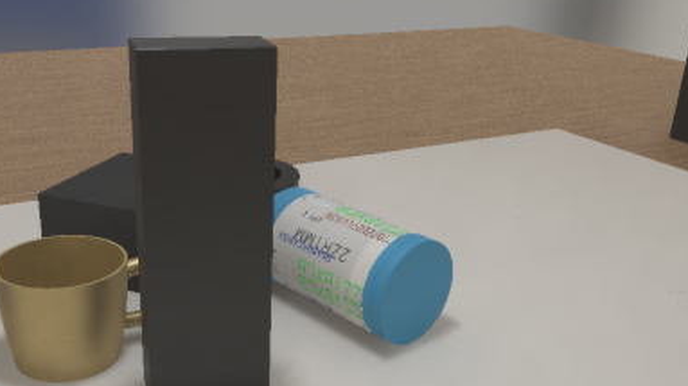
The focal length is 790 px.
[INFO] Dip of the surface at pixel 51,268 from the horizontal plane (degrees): 86
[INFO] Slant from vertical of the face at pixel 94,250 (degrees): 2
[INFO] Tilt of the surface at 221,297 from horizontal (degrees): 90
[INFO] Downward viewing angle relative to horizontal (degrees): 20
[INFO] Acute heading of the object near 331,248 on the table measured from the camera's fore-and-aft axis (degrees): 46
